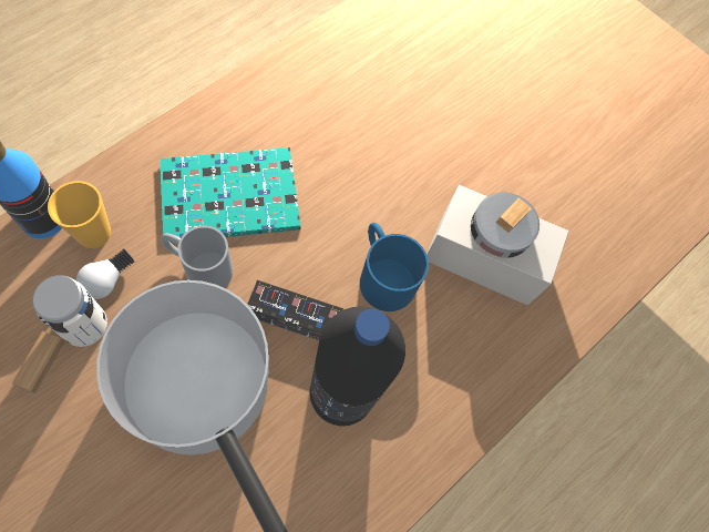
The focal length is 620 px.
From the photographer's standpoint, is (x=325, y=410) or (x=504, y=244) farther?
(x=504, y=244)

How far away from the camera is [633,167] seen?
103.2 centimetres

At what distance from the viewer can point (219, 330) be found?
84.9 cm

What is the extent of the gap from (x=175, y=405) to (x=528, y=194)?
0.62m

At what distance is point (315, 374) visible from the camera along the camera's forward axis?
0.70 metres

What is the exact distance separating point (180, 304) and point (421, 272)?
1.088 ft

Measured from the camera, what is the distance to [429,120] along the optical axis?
3.371ft

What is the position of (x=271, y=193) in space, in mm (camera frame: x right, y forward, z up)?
(-125, 930, 110)

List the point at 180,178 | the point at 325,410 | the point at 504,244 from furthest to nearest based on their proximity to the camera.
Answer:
the point at 180,178, the point at 504,244, the point at 325,410

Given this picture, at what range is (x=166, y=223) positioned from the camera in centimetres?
89.3

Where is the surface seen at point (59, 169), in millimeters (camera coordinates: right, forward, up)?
(-889, 1815, 292)

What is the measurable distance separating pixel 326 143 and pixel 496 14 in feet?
1.38

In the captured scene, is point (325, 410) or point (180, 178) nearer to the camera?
point (325, 410)

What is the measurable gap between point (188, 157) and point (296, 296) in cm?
28.7

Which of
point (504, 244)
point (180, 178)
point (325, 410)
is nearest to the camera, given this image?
point (325, 410)

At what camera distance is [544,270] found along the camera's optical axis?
84.4 centimetres

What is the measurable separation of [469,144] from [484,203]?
216 mm

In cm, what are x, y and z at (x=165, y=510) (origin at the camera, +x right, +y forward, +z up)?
(-23.5, 75.8, -30.4)

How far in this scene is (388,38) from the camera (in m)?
1.09

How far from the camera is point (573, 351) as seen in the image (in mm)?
898

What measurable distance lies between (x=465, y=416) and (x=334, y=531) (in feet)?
0.75

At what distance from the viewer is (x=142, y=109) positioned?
1.93m
